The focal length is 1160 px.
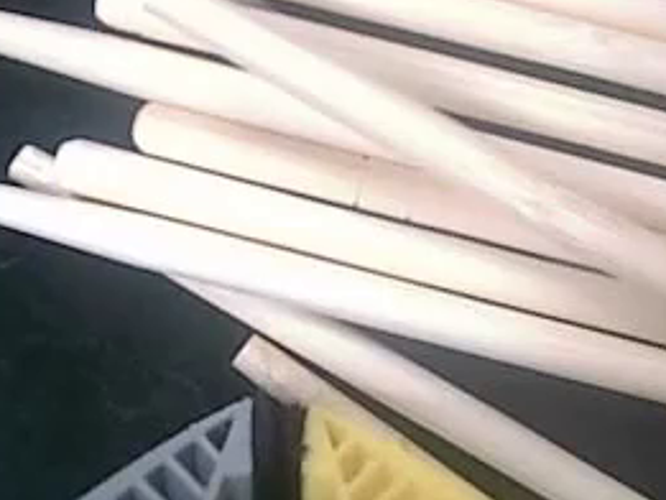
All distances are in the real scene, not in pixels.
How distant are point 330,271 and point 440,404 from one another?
0.02 meters

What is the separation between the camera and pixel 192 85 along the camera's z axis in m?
0.13

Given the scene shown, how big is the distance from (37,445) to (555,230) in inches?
2.53

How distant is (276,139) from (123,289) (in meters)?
0.03

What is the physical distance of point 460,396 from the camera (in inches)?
5.18

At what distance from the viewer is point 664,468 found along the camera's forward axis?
134mm

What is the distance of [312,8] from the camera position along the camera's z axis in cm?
13.8

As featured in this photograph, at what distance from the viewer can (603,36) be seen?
13.3cm

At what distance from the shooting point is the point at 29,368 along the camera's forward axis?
0.448ft

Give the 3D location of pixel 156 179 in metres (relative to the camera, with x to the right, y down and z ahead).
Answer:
(-0.020, -0.008, 0.134)

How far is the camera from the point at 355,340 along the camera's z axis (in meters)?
0.13

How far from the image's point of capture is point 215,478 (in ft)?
0.37

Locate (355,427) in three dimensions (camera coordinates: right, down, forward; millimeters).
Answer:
(3, 19, 126)

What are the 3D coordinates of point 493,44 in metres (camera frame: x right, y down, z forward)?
(0.019, -0.024, 0.134)

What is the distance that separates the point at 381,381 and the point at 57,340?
0.04 m

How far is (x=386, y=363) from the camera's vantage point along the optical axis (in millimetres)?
132

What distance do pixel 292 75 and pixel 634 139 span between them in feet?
0.13
